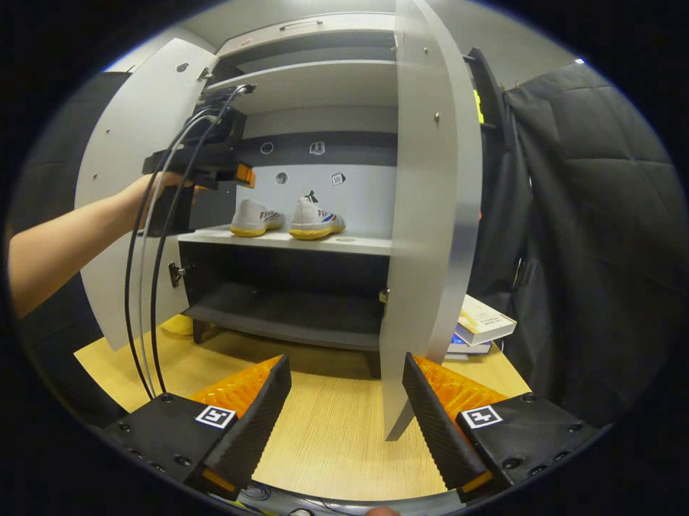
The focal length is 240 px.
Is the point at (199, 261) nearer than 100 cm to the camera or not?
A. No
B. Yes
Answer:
B
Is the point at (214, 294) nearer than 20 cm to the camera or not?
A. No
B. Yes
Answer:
A
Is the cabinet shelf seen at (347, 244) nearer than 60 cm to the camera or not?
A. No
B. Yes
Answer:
B
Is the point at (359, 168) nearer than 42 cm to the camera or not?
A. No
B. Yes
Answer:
A
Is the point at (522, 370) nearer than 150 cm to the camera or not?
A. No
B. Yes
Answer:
B
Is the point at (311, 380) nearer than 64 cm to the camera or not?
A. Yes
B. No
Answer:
A
